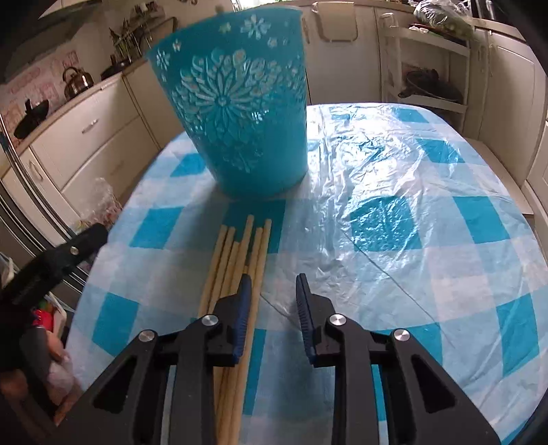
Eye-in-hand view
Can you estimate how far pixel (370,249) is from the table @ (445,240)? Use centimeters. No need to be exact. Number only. 7
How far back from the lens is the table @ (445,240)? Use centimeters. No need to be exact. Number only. 13
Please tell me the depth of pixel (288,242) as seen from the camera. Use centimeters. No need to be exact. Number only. 16
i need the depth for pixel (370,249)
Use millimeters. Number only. 140
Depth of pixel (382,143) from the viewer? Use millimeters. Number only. 219
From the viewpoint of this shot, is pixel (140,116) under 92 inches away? yes
